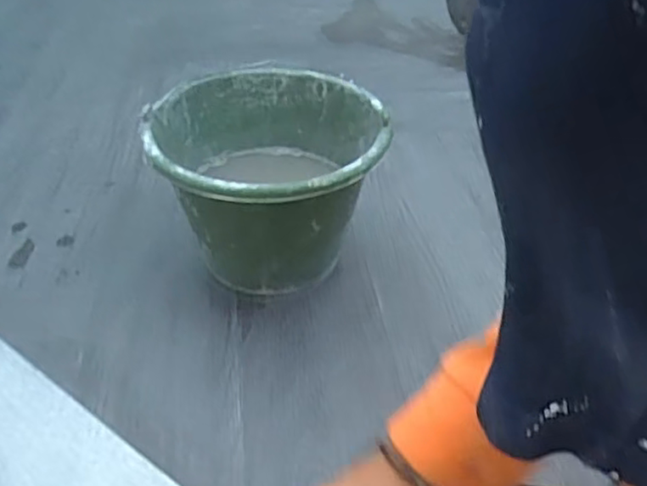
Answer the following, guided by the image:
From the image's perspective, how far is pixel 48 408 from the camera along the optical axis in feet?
1.898

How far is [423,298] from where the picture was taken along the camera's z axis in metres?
0.687

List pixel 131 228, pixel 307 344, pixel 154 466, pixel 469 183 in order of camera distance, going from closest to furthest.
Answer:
pixel 154 466 → pixel 307 344 → pixel 131 228 → pixel 469 183

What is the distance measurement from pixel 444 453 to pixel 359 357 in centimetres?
27.0

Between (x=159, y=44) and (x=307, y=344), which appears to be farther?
(x=159, y=44)

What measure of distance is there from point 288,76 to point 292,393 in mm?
375

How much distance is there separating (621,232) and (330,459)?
0.433 metres

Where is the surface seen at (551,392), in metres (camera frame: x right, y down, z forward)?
(0.082, 0.054, 0.228)

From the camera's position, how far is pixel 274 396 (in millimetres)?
592

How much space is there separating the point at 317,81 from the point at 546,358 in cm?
57.5

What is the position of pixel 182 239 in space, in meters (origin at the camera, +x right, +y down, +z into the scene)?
(-0.174, -0.005, 0.787)

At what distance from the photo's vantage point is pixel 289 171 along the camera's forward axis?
0.793 metres

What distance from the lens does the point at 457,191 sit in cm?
86.9

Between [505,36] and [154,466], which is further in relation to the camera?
[154,466]

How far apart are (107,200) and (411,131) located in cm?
46.7

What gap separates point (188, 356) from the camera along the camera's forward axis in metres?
0.637

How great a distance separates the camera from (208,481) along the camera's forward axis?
524mm

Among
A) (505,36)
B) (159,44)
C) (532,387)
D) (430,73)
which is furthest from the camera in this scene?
(159,44)

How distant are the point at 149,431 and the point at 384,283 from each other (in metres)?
0.290

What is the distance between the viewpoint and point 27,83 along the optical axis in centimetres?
120.2

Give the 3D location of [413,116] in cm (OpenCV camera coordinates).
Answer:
(14.5, -20.2, 102.3)

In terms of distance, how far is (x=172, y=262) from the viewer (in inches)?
29.70
